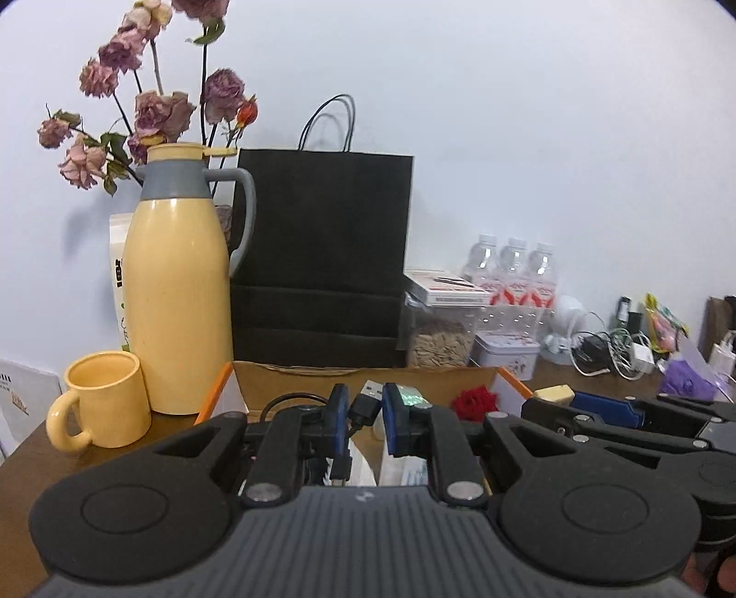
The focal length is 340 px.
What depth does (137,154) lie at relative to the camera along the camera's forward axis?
1.094ft

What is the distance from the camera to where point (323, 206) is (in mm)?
463

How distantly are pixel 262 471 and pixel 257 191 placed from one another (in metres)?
0.456

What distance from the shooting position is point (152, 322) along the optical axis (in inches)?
12.72

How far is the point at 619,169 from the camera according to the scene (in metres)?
0.574

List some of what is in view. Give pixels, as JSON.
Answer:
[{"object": "USB cable", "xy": [368, 399]}]

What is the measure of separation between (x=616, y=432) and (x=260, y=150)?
0.502 meters

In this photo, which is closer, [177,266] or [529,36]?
[177,266]

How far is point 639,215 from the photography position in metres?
0.606

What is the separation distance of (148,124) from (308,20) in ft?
1.205

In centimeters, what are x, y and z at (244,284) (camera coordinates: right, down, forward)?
(-17.6, -3.3, 48.1)

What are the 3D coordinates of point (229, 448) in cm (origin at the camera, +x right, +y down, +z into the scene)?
(-3.4, 3.5, 7.6)

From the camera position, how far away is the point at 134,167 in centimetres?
40.6

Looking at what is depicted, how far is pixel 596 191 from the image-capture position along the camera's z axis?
58.6cm

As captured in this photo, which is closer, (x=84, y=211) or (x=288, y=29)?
(x=288, y=29)

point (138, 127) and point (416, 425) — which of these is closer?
point (416, 425)

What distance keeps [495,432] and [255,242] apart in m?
0.448

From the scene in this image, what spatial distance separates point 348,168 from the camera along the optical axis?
45.0cm
